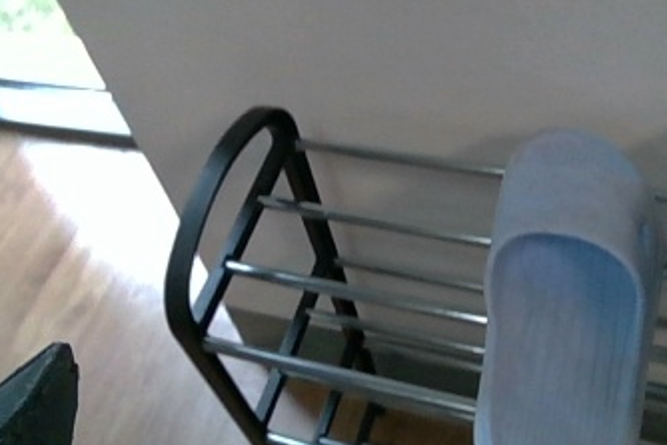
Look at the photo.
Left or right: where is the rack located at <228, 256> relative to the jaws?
left
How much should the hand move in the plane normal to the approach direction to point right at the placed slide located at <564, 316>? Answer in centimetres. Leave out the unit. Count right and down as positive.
(11.5, 21.5)
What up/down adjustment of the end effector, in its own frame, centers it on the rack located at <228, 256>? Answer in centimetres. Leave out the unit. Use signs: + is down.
23.4
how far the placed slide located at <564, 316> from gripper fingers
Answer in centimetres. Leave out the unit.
37.1
